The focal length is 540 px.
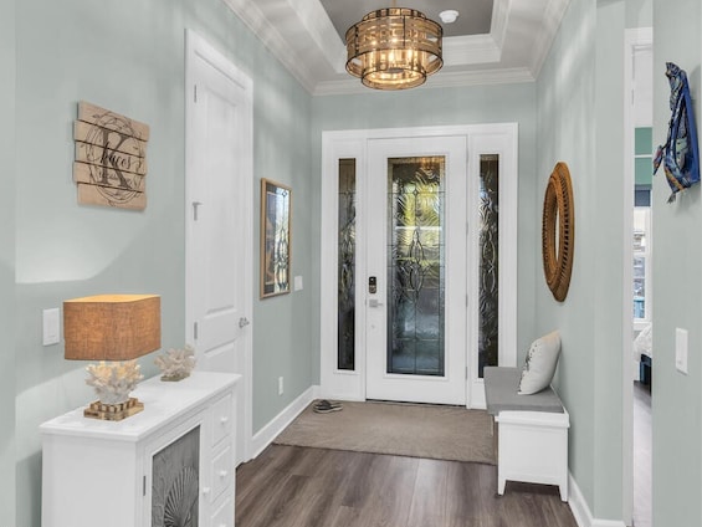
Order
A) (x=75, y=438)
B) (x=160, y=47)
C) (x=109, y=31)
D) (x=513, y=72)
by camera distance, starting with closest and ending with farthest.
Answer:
(x=75, y=438) < (x=109, y=31) < (x=160, y=47) < (x=513, y=72)

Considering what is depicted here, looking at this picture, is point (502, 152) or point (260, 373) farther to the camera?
point (502, 152)

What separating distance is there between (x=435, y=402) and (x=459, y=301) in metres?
0.91

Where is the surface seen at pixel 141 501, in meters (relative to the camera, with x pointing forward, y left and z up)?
(1.61, 0.63, -0.72)

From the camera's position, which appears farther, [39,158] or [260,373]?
[260,373]

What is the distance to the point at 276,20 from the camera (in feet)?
11.5

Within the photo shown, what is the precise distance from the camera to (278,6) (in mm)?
3321

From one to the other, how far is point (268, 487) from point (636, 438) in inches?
105

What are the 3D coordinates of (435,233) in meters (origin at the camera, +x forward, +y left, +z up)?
(4.70, -0.74, 0.27)

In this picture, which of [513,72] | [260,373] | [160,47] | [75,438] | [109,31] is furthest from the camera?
[513,72]

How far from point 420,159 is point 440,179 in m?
0.25

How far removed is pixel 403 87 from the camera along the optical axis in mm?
3500

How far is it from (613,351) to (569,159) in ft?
3.80

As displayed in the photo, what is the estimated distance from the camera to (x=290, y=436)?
12.7 ft

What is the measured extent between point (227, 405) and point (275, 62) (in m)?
2.66

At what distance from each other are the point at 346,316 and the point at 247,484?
2.02 meters

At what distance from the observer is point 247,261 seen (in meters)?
3.40

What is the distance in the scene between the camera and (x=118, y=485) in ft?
5.24

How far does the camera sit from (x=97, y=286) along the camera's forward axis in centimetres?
199

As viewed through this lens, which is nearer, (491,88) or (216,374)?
(216,374)

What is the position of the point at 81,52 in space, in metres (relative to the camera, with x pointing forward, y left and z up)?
(1.90, 0.97, 0.75)

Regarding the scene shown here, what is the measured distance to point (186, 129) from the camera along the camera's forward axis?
2.65m

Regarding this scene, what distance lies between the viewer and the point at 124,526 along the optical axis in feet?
5.22
